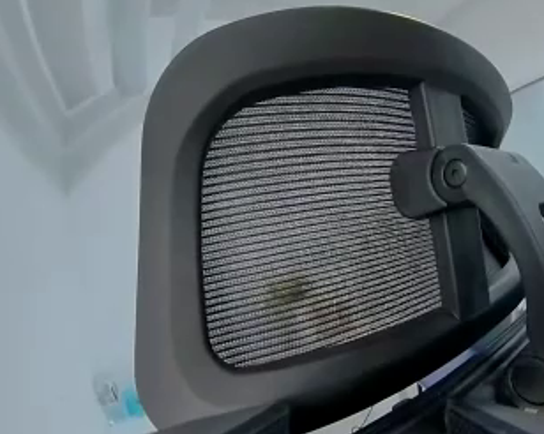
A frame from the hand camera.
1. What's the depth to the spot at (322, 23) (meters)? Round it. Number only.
0.10
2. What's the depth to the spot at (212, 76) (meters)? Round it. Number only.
0.11
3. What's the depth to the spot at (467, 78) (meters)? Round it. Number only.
0.10
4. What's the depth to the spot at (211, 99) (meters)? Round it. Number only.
0.11
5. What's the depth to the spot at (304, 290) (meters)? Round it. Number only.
0.10
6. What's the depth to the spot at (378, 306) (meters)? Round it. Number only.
0.10
